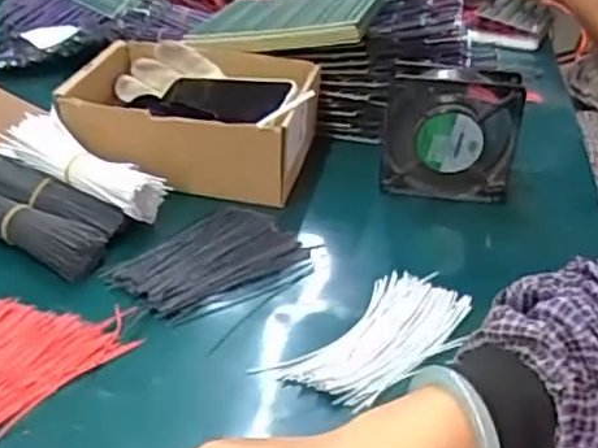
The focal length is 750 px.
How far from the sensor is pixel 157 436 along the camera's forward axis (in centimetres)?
46.4

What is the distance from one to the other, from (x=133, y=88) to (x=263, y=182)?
213 millimetres

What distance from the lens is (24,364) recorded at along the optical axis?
0.489 m

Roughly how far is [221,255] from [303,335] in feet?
0.375

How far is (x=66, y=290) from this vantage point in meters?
0.583

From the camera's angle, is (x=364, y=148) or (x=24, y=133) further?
(x=364, y=148)

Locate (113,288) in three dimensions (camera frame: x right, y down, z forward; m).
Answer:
(-0.142, 0.050, 0.574)

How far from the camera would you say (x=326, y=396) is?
1.591ft

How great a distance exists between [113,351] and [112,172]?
0.622ft

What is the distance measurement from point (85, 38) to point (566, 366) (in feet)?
2.685

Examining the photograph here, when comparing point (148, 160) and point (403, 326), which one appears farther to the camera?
point (148, 160)

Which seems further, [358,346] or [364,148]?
[364,148]

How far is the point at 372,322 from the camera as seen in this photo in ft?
1.786

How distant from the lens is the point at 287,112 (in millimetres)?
678

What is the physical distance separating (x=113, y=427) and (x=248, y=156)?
282mm

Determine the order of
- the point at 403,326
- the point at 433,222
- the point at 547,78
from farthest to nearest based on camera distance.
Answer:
the point at 547,78 > the point at 433,222 > the point at 403,326

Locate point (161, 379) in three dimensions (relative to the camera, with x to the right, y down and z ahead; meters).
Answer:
(-0.091, 0.104, 0.500)

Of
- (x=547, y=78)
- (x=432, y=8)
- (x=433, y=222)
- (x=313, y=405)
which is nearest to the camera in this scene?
(x=313, y=405)

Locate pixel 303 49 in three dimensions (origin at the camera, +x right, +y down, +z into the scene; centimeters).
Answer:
(0.5, -18.2, 78.3)

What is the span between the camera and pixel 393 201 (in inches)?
28.51

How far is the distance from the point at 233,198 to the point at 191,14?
1.373ft

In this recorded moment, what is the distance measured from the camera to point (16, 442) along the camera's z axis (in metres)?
0.440

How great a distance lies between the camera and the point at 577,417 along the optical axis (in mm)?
352
